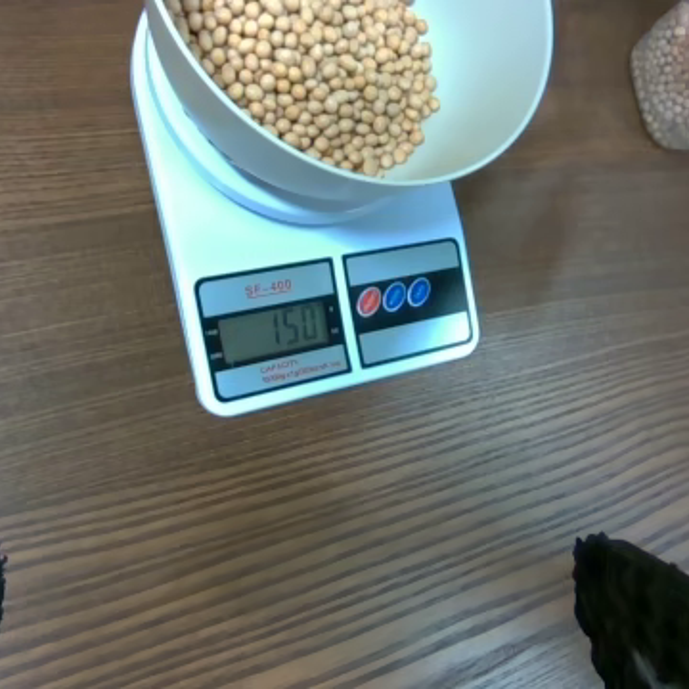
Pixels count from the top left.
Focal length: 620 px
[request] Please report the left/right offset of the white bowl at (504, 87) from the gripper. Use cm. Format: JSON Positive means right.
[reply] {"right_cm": 8.5}
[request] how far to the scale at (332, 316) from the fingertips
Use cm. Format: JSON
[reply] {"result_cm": 20.6}
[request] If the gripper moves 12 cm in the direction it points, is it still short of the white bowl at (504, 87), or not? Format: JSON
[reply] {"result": true}
